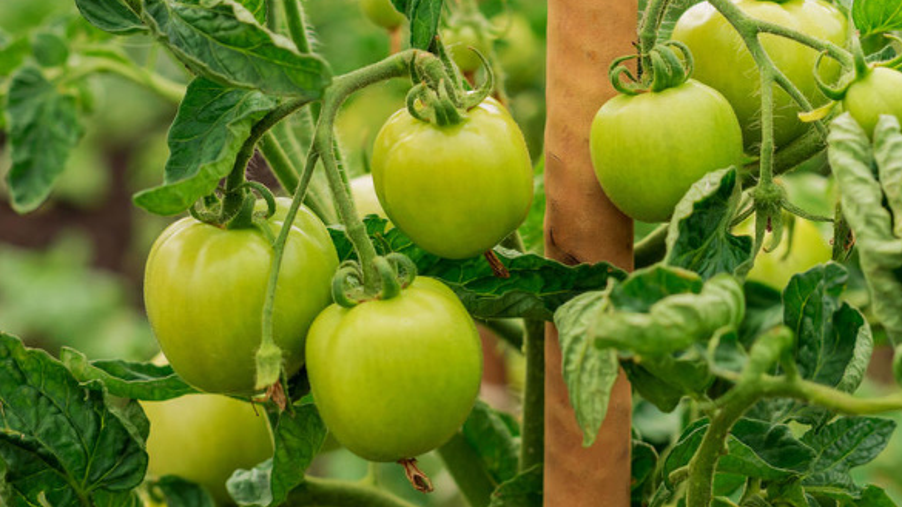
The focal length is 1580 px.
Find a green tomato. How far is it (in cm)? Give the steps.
Location: (233, 296)
Edge pixels: (156, 339), (330, 242)
Apparent size = √((330 − 156)² + (339 − 242)²) = 199 px
Physical size ≈ 6.5 cm
Depth = focal length × physical size / apparent size = 1580 × 6.5 / 199 = 51.6 cm
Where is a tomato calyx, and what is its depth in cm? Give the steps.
Location: (386, 276)
Edge pixels: (330, 293), (415, 267)
Apparent size = √((415 − 330)² + (293 − 267)²) = 89 px
Physical size ≈ 2.9 cm
Depth = focal length × physical size / apparent size = 1580 × 2.9 / 89 = 51.5 cm
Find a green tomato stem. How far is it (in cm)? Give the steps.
Location: (532, 396)
Edge pixels: (529, 469), (535, 319)
Apparent size = √((535 − 529)² + (469 − 319)²) = 150 px
Physical size ≈ 5.7 cm
Depth = focal length × physical size / apparent size = 1580 × 5.7 / 150 = 60.0 cm
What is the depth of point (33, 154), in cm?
44.3
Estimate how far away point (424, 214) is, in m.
0.520
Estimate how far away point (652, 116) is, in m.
0.518
